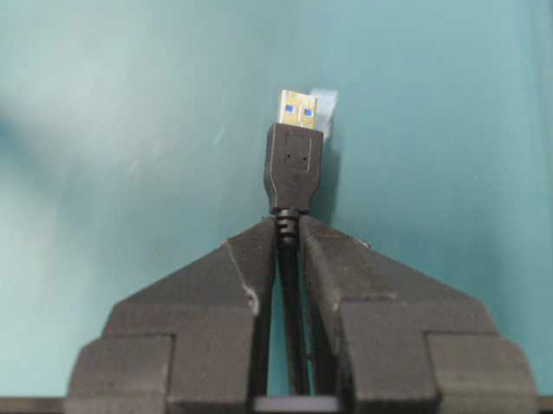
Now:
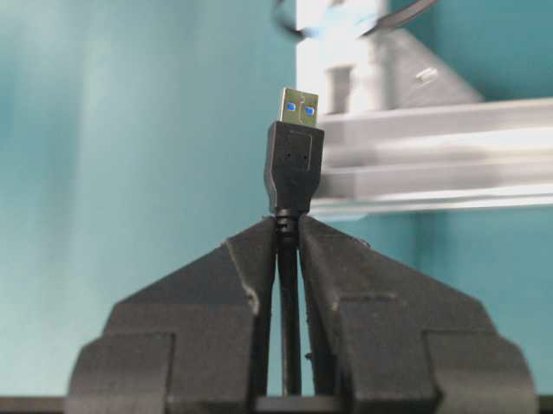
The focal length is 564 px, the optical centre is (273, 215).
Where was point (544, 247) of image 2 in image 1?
out of view
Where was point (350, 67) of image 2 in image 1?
out of view
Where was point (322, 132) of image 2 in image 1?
moved
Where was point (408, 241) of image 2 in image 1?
out of view
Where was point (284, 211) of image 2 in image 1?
moved
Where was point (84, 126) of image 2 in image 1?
out of view
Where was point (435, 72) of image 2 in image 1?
out of view
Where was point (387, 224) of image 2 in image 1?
out of view
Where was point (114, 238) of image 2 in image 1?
out of view
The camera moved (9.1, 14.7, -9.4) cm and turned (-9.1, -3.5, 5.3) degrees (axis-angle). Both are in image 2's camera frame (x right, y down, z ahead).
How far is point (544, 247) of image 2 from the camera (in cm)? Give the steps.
In image 1: out of view, so can't triangulate
Estimated depth ≈ 20.1 cm
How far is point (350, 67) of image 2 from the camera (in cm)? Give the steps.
In image 1: out of view, so can't triangulate
Estimated depth ≈ 19.4 cm
